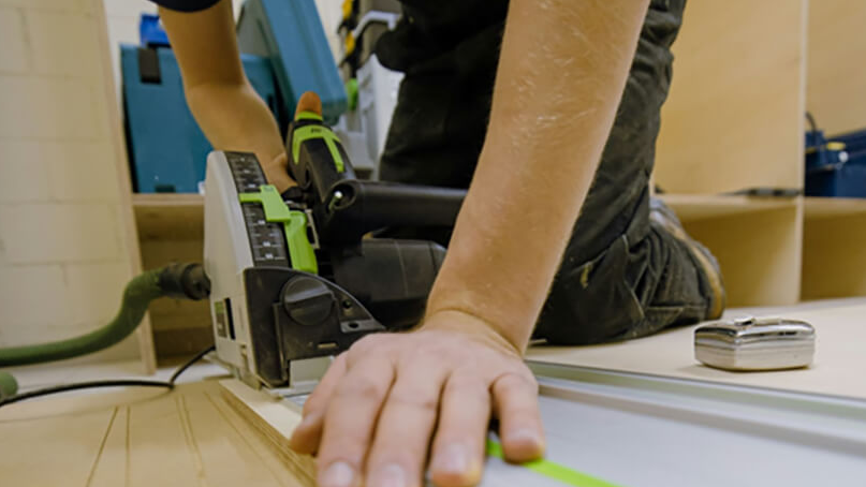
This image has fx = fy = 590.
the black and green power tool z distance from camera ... 573mm
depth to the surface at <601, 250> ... 807mm
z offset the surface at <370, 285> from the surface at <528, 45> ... 180mm
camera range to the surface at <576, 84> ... 425mm
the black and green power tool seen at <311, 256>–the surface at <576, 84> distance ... 297mm
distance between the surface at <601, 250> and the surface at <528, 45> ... 431mm
